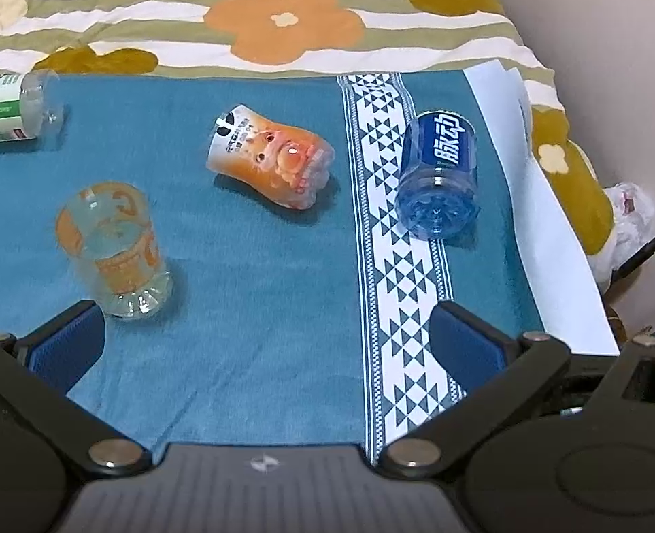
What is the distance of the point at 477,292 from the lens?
37.8cm

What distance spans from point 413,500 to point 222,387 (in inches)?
11.04

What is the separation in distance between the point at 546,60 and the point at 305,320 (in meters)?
0.98

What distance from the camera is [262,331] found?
1.128 feet

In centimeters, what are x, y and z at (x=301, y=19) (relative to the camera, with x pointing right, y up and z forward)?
(-4.0, 44.8, 84.9)

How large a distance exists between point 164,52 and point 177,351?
63.4cm

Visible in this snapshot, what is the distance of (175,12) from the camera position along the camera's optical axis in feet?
2.73

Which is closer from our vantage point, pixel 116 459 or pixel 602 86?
pixel 116 459

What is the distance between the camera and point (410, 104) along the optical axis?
0.48 meters

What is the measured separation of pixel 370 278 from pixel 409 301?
3.4cm

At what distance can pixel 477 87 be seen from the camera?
19.99 inches

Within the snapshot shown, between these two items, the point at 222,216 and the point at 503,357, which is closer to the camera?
the point at 503,357

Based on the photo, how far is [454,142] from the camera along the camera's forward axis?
0.37 metres

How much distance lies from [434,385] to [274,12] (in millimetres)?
774

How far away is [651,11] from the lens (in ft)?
2.17

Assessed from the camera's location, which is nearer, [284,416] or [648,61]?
[284,416]

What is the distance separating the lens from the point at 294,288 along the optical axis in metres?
0.36

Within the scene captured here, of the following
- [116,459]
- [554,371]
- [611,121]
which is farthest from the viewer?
[611,121]

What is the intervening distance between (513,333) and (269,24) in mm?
718

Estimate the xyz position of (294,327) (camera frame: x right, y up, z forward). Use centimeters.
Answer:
(-2.2, -4.2, 34.8)

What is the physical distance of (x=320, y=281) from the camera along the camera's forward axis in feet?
1.21

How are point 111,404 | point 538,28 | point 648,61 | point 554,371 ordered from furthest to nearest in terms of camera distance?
point 538,28, point 648,61, point 111,404, point 554,371

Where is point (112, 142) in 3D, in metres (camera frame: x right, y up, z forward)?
(-0.192, 0.108, 0.416)
